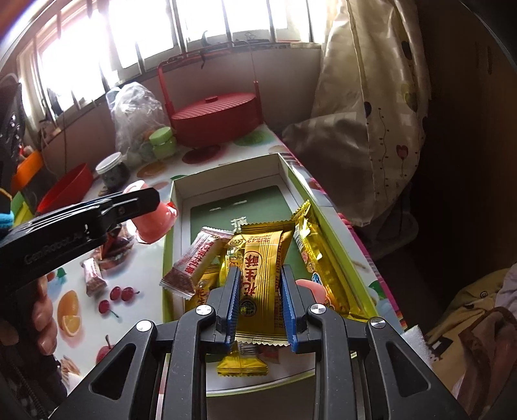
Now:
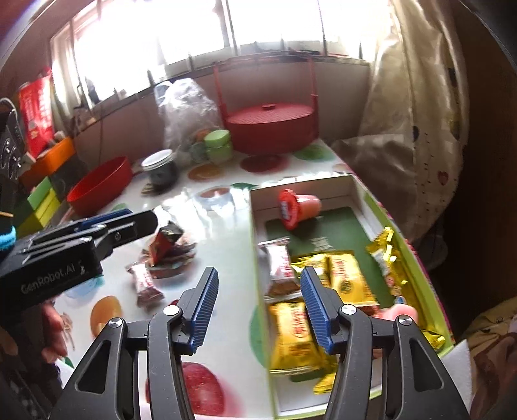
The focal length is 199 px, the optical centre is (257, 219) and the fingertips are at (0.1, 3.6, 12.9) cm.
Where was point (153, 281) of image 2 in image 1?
[99, 272]
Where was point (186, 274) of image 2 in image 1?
[124, 264]
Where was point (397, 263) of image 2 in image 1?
[313, 237]
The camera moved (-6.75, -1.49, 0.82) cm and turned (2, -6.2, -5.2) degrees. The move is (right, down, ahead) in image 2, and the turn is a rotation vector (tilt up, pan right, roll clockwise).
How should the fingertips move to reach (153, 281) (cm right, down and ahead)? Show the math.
Match in image 1: (99, 272)
Lens distortion: too large to triangulate
Depth ≈ 21.2 cm
Right of the camera ≈ -12.9 cm
Down from the camera ≈ 7.7 cm
From the fingertips = (right, down, depth) - fingertips = (-12.9, 7.7, 21.2) - (0.1, 3.6, 12.9) = (-13.0, 4.1, 8.3) cm
Between the fingers? no
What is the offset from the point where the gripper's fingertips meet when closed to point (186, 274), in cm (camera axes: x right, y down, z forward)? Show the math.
Match in image 1: (124, 264)
Lens distortion: too large to triangulate
Depth ≈ 21.5 cm
Right of the camera ≈ -8.4 cm
Down from the camera ≈ 6.4 cm
From the fingertips = (right, down, depth) - fingertips = (-8.4, 6.4, 21.5) - (0.1, 3.6, 12.9) = (-8.5, 2.8, 8.6) cm
Between the fingers? no
